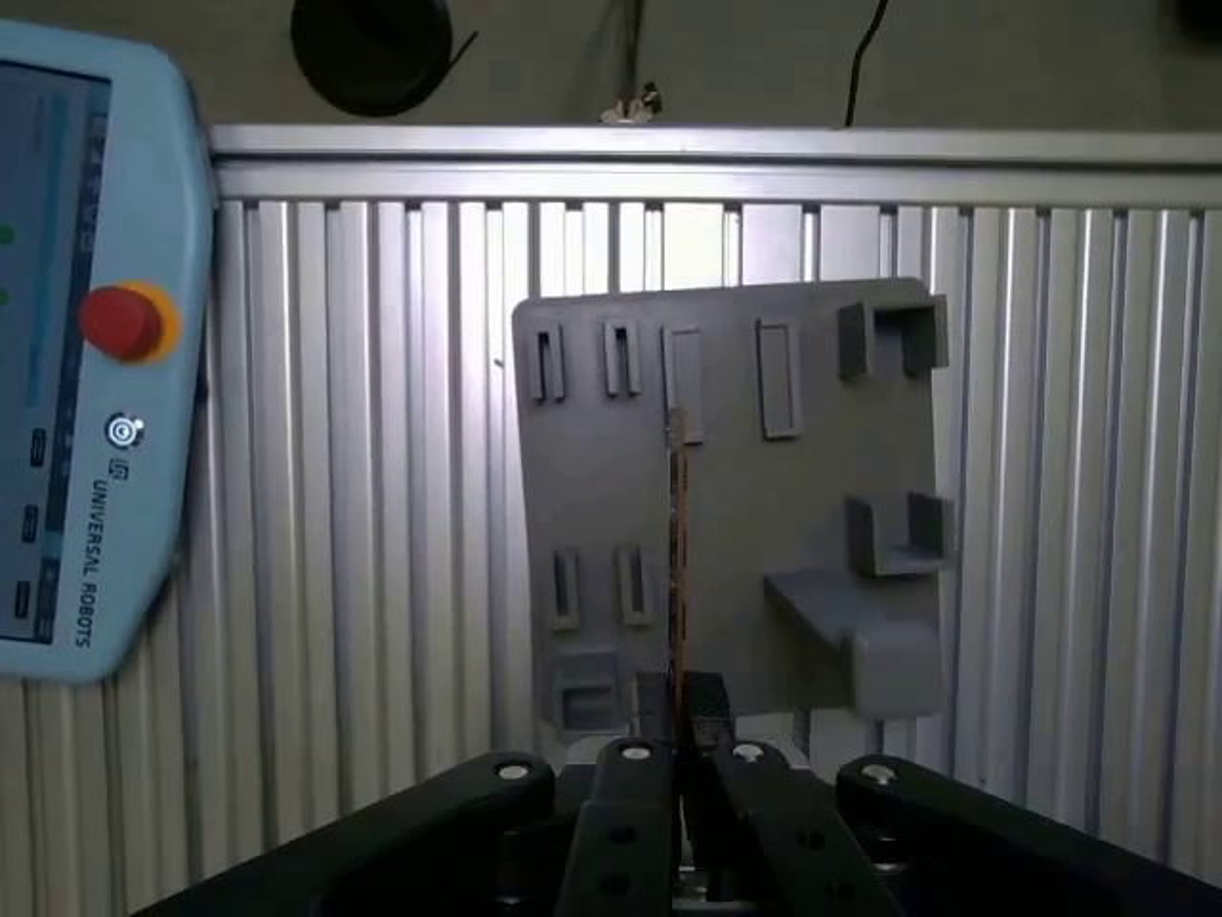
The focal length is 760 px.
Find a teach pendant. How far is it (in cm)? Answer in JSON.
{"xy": [86, 383], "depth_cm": 33.8}
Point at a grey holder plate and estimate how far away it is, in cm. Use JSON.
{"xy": [802, 480], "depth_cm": 37.6}
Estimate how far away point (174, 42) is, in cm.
116.3
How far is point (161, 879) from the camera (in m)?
0.392
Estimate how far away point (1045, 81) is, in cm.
120.9
